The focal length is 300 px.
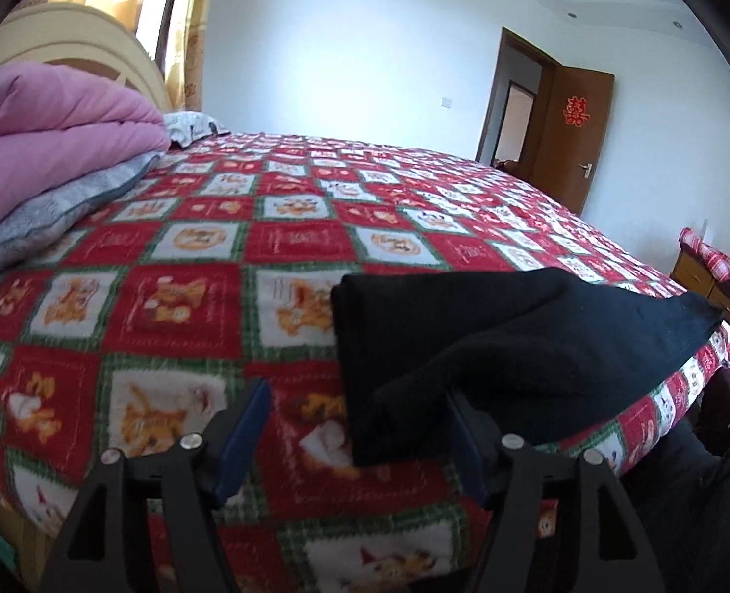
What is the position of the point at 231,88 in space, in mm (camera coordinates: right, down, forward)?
(-961, -1559, 1669)

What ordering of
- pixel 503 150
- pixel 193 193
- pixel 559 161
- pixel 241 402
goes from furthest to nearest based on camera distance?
pixel 503 150, pixel 559 161, pixel 193 193, pixel 241 402

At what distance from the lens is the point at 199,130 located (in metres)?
0.84

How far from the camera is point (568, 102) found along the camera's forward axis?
202.8 centimetres

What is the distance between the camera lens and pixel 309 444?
0.13 m

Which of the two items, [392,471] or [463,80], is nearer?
[392,471]

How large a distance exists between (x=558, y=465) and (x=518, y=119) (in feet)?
17.51

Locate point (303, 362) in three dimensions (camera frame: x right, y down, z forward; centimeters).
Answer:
(-3.4, 3.7, 16.2)

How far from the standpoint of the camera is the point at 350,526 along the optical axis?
0.10 m

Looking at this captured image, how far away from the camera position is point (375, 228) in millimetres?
326

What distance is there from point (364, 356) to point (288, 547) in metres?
0.10

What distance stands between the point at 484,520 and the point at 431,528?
0.03 meters

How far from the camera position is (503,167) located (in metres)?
4.23

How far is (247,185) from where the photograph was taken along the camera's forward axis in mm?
404

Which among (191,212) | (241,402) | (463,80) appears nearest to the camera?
(241,402)

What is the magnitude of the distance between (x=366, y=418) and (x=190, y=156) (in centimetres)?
71.8

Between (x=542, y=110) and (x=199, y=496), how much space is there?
3.73 metres

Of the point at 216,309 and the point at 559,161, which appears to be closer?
the point at 216,309

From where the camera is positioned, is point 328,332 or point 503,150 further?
point 503,150

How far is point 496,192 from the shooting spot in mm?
788

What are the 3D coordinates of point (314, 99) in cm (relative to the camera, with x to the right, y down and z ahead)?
(-36.6, -151.7, 192.0)

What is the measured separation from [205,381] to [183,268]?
0.10 metres

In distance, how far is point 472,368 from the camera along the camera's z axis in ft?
0.40
